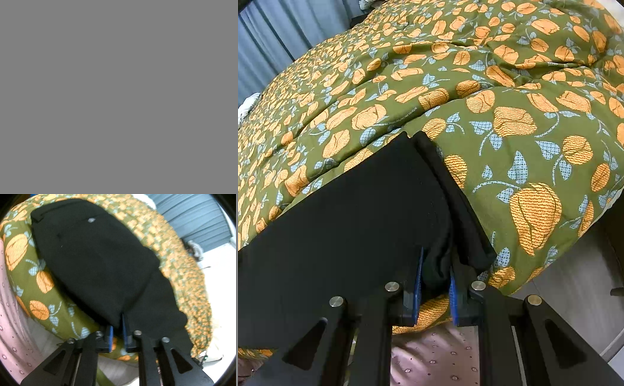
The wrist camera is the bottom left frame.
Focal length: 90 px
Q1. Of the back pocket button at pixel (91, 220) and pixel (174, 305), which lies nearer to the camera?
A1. back pocket button at pixel (91, 220)

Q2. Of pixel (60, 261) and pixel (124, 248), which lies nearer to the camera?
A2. pixel (60, 261)

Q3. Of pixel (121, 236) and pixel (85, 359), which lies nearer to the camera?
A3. pixel (85, 359)

